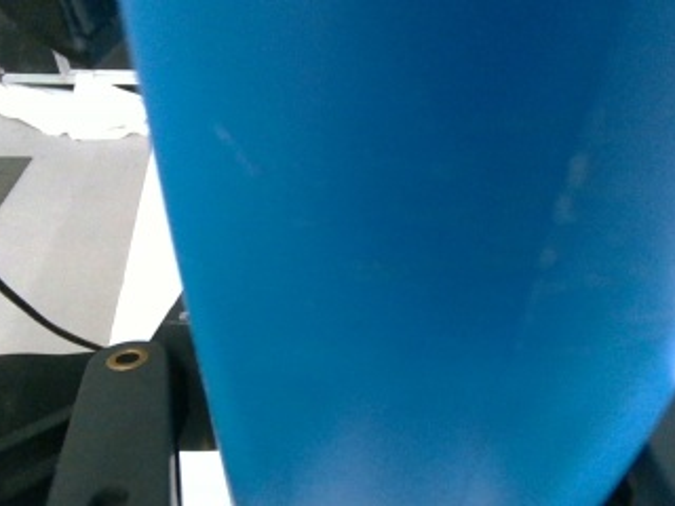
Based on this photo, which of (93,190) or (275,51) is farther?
(93,190)

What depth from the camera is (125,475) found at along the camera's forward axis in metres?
0.056

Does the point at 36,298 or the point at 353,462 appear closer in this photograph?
the point at 353,462

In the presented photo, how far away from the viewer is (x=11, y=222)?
1340mm

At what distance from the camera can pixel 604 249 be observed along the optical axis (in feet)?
0.147

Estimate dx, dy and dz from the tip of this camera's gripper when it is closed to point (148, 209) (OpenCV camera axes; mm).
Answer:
(-126, -35, 181)

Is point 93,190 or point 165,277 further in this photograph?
point 93,190

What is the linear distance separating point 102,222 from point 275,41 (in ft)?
5.012

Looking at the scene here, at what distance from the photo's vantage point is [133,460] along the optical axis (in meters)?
0.059

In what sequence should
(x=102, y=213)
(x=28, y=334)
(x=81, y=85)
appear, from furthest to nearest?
(x=81, y=85) → (x=102, y=213) → (x=28, y=334)

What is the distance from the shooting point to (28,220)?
1.357 m

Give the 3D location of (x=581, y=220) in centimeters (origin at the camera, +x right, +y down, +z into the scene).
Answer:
(2.2, -0.3, 4.3)

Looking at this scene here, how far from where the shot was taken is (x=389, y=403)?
57mm

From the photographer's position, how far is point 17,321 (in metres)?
1.063

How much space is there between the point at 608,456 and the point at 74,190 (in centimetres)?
170.2

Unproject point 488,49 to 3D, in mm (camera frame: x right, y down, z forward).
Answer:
(11, -16, 35)

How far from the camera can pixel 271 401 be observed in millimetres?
60

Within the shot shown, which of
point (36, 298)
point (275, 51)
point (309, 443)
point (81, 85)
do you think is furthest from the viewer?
point (81, 85)

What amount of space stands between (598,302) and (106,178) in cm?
173.3

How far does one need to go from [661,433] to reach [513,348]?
33mm

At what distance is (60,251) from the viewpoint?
1274mm

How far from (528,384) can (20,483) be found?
0.234 feet

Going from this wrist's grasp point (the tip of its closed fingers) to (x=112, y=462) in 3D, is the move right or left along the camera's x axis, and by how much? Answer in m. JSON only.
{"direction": "left", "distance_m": 0.032}

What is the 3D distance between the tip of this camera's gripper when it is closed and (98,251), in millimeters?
1367

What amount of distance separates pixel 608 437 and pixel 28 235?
1.573 meters

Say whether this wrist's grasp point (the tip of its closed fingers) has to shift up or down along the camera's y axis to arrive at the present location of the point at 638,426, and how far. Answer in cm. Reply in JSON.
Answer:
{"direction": "down", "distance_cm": 1.7}

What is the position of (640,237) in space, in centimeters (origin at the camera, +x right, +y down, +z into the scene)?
(2.8, -0.1, 4.4)
